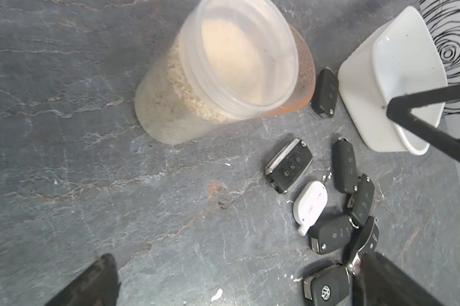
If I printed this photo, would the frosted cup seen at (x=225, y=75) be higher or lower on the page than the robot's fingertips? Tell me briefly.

The frosted cup seen at (x=225, y=75) is higher in the photo.

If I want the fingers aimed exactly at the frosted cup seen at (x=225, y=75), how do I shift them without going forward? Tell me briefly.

That's 6 millimetres left and 51 millimetres up.

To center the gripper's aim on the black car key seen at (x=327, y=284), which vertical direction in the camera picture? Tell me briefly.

In the picture, down.

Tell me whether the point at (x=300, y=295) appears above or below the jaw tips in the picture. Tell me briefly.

In the picture, the point at (x=300, y=295) is below the jaw tips.

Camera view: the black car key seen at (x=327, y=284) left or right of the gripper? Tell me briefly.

My answer: right.

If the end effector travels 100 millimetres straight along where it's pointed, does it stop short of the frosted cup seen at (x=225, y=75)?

no

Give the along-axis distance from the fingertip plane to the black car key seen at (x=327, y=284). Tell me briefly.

Close to 107 millimetres.

